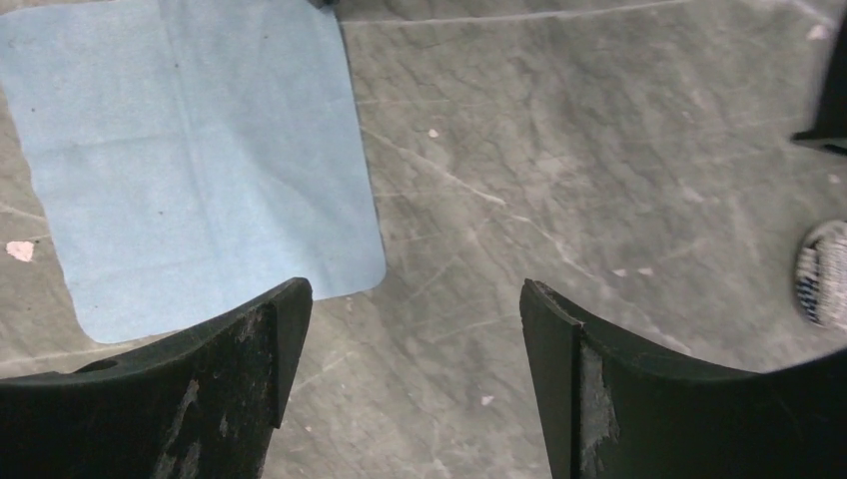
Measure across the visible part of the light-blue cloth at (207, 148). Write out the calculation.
Real size ~ 13.6 cm
Edges: (33, 183), (356, 119)
Size in pixels = sqrt((356 - 33)**2 + (183 - 119)**2) = 329 px
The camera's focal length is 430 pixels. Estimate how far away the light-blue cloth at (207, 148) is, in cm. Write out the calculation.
Depth = focal length * real size / size in pixels = 430 * 13.6 / 329 = 17.8 cm
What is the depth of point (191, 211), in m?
0.188
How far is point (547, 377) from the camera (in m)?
0.114
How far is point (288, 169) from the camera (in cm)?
19.2
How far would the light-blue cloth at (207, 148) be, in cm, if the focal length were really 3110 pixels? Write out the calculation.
Depth = focal length * real size / size in pixels = 3110 * 13.6 / 329 = 128.6 cm
